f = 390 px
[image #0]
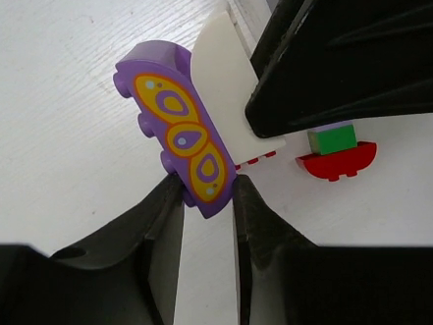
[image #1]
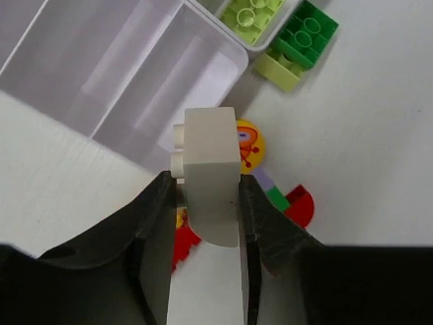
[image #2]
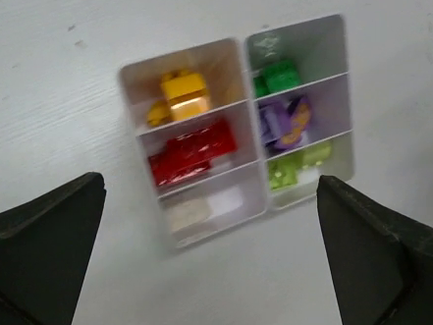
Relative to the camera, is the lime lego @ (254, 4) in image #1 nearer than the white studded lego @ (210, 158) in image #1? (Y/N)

N

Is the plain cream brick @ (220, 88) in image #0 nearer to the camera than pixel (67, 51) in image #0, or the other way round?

the plain cream brick @ (220, 88) in image #0

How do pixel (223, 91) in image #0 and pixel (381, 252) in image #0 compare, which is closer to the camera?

pixel (381, 252) in image #0

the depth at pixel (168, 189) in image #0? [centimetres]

approximately 12.8 centimeters

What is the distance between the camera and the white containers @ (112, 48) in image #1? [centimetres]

approximately 29.4 centimeters

